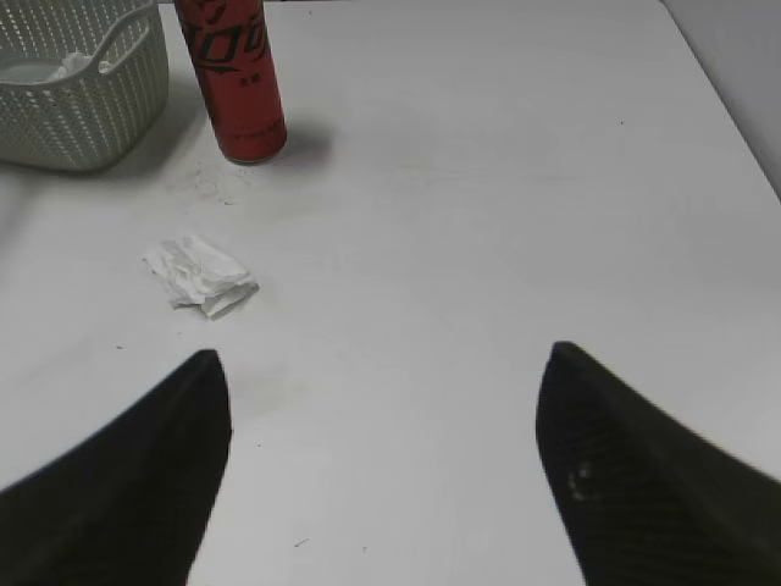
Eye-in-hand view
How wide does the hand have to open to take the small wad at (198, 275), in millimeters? 42 millimeters.
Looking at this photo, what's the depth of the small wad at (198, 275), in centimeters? 38 centimeters.
